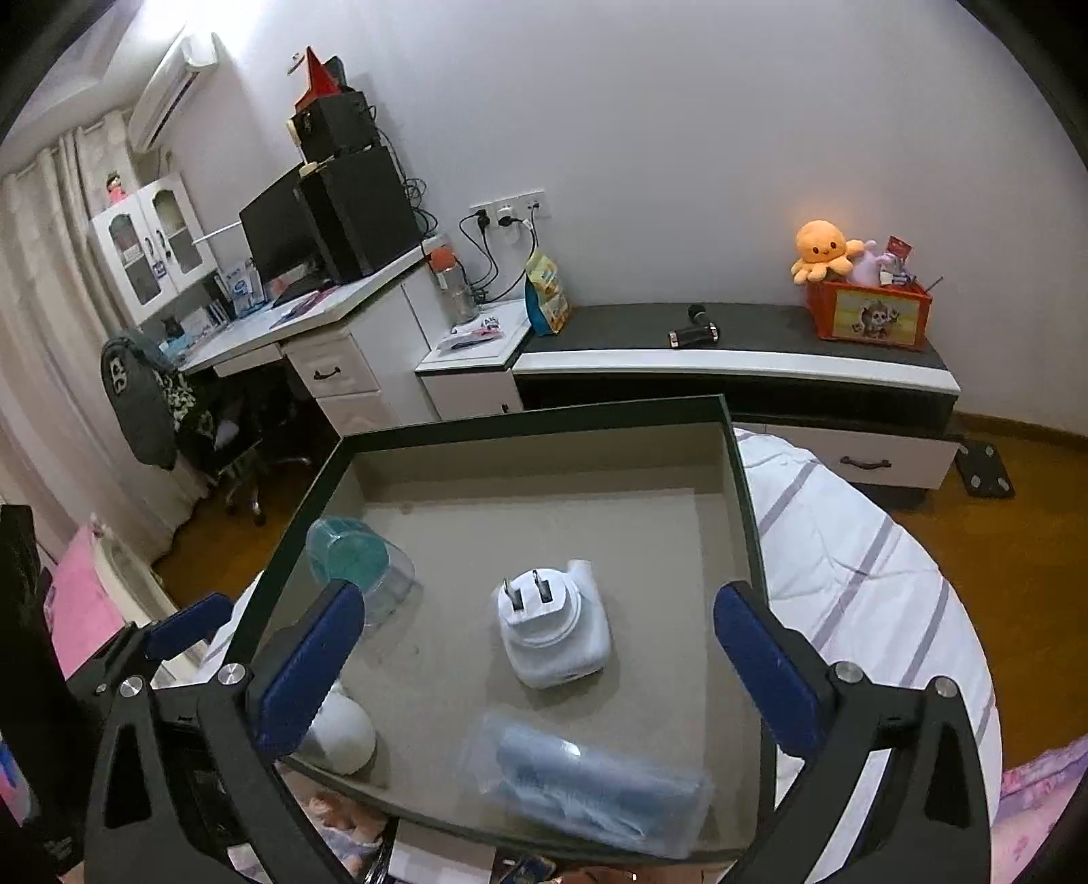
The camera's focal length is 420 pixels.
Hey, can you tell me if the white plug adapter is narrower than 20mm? No
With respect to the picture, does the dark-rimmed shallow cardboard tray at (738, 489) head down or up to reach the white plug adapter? down
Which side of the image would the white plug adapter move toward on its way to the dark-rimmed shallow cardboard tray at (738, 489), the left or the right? right
